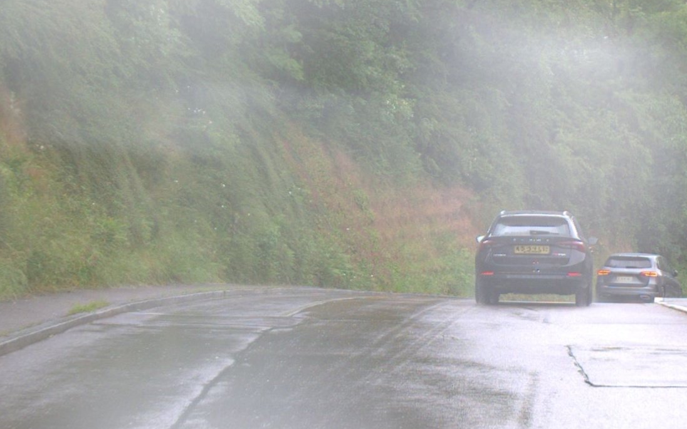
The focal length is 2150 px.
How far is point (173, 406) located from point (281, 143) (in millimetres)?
38229

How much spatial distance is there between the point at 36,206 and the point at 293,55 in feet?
87.1

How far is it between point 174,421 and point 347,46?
4378 cm

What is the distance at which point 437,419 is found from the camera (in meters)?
13.8

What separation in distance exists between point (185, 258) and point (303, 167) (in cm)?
1614

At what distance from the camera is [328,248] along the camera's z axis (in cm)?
5149

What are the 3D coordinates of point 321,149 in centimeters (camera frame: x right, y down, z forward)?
(-59, -170, 5686)

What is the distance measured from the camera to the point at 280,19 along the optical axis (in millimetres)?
48308

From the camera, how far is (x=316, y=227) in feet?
169

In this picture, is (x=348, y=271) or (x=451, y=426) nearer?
(x=451, y=426)

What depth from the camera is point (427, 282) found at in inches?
2395

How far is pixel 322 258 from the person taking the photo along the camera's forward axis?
50682 millimetres

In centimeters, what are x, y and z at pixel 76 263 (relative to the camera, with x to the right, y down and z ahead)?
(-355, 66, 2854)

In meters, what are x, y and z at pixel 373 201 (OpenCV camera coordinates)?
(0.86, -0.35, 60.49)

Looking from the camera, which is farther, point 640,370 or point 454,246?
point 454,246

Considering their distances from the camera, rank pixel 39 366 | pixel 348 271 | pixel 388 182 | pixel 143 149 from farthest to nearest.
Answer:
pixel 388 182 > pixel 348 271 > pixel 143 149 > pixel 39 366

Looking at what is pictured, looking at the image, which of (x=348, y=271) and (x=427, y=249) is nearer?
(x=348, y=271)

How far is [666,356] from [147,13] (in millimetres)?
22554

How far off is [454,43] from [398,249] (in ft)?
39.9

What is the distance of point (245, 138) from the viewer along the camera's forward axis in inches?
1817

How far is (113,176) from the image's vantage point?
35.1 m

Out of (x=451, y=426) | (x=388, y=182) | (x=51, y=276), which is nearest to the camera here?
(x=451, y=426)

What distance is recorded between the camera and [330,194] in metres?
55.0
